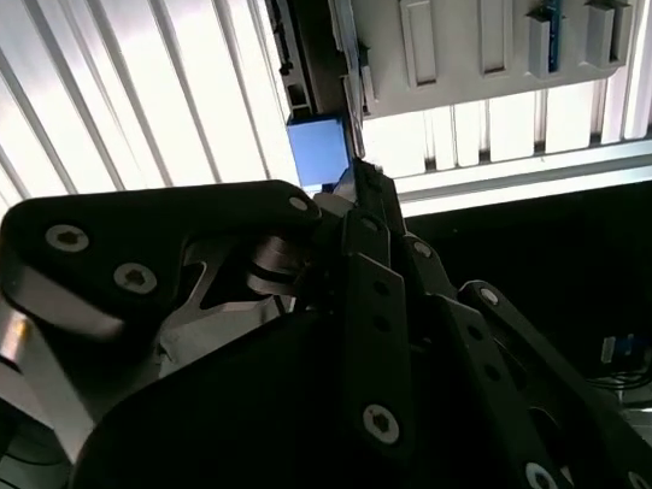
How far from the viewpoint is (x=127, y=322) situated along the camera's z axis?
70 mm

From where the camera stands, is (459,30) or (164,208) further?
(459,30)

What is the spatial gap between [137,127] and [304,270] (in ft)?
0.918

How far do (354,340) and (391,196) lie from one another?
0.076m

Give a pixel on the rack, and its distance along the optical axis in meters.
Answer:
[491,23], 0.281 meters

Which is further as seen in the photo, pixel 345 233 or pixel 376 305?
pixel 345 233

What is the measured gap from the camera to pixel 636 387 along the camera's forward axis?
3.626 ft

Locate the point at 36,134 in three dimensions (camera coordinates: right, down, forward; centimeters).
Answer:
(-21.2, -8.1, 34.7)

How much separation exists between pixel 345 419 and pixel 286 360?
1.8 cm

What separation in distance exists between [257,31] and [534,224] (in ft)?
3.927

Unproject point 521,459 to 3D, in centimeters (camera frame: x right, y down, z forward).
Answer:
(2.8, 3.0, 6.8)

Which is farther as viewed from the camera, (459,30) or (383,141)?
(383,141)

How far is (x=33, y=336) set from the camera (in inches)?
2.90

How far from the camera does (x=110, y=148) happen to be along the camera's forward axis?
35.3 centimetres

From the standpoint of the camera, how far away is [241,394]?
0.069 metres

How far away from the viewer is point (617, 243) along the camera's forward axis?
124.7 centimetres

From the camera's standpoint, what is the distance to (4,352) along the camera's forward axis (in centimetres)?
8.0

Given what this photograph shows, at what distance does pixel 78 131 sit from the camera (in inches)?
13.61
